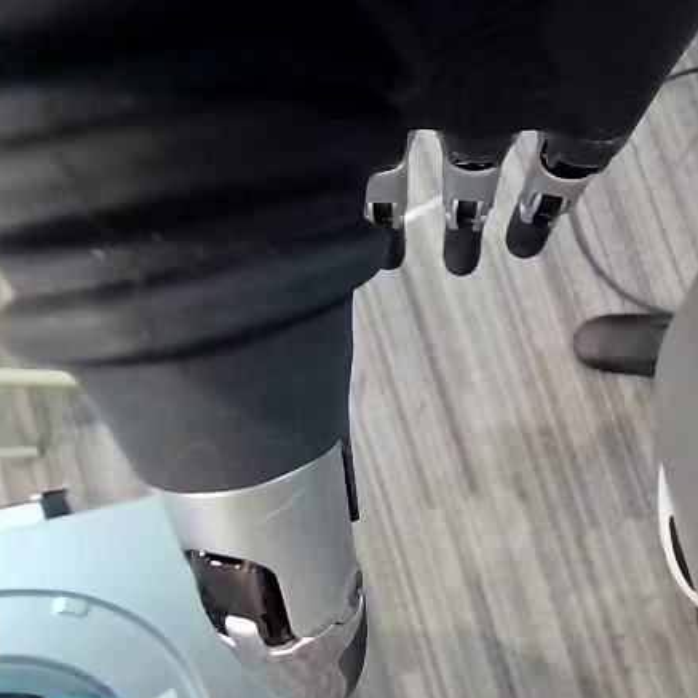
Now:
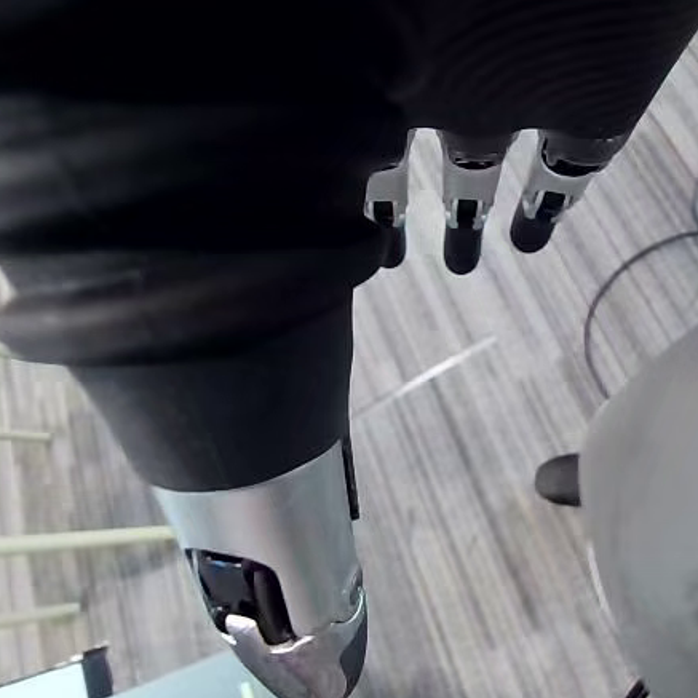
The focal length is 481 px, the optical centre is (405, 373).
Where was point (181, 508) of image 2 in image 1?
on the gripper
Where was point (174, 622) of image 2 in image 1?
[130, 467]
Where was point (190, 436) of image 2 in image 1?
on the gripper
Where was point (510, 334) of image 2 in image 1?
hidden
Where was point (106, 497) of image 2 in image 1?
hidden
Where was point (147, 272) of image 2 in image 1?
on the gripper
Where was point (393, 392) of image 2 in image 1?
hidden
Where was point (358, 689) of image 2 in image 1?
hidden
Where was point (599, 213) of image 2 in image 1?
hidden
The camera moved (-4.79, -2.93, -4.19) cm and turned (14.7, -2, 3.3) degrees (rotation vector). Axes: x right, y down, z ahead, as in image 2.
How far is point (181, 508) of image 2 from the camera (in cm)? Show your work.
Match in image 1: it moves with the camera, so can't triangulate
Estimated depth ≈ 7.2 cm
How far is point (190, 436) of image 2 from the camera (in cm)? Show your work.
Match in image 1: it moves with the camera, so can't triangulate
Estimated depth ≈ 6.2 cm
